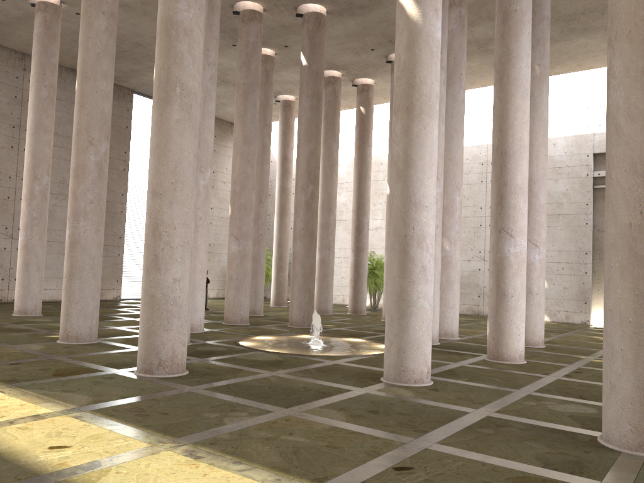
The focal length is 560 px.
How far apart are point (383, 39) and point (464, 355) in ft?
42.0

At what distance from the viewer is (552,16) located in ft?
60.2

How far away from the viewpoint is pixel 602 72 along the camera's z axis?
79.2 ft

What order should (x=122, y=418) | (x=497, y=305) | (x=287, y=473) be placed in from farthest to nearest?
(x=497, y=305) > (x=122, y=418) > (x=287, y=473)

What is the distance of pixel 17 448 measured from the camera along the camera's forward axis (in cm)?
531

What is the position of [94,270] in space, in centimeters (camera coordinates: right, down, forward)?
(-510, 64, 1250)

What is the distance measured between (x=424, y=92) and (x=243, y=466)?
6.75 meters

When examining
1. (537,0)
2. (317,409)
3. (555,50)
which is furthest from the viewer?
(555,50)

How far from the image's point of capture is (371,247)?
30.1 m

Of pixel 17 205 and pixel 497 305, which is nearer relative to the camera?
pixel 497 305

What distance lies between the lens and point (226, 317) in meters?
17.9

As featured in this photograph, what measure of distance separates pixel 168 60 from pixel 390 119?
45.9ft

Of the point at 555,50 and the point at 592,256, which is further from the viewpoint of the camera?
the point at 592,256

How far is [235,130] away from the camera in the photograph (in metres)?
18.2

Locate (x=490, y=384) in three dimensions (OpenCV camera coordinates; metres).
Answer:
(2.88, 2.44, 9.53)

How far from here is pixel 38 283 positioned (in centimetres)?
1807

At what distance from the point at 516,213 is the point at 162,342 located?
309 inches

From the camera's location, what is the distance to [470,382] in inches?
379

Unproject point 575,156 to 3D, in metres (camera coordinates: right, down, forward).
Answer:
(11.08, -3.69, 24.36)

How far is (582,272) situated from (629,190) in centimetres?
1942

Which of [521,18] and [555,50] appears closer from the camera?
[521,18]

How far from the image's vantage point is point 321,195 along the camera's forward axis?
24012 millimetres

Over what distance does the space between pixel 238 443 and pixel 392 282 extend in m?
4.41
